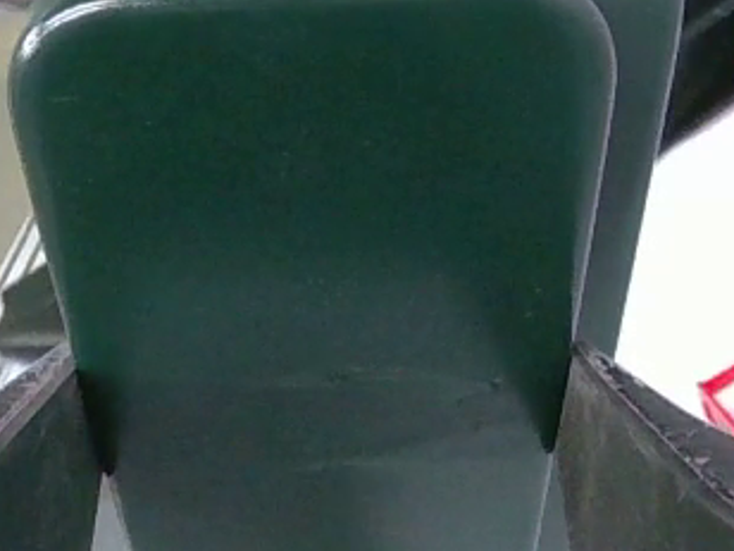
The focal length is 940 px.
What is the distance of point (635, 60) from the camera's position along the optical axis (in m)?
0.14

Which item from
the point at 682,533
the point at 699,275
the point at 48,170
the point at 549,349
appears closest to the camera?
the point at 682,533

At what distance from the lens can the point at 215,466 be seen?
14.1 cm

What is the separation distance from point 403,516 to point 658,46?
3.24 inches

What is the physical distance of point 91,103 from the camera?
0.11 m

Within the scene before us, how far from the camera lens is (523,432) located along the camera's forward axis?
0.14 m

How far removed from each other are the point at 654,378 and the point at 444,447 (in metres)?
0.60

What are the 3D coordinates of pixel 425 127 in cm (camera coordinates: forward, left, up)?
(11.2, -0.7, 1.8)

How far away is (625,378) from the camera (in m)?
0.12

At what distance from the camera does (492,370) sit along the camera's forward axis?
13.4 centimetres

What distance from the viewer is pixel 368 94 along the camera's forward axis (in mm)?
109

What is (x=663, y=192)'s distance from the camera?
32.96 inches

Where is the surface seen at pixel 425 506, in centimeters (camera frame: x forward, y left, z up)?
(15.0, -0.9, -3.7)

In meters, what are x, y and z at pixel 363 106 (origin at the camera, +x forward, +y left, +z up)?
(0.110, 0.000, 0.020)

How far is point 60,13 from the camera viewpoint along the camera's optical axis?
101 mm

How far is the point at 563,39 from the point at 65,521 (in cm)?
8.3

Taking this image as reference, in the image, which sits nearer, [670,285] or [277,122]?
[277,122]

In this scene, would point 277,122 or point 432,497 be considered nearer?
point 277,122

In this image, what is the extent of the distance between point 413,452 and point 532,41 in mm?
65

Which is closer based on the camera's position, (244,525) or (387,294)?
(387,294)

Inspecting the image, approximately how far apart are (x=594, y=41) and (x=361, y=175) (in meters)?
0.03

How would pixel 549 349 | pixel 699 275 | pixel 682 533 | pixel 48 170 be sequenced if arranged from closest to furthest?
pixel 682 533
pixel 48 170
pixel 549 349
pixel 699 275

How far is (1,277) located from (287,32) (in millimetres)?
1062
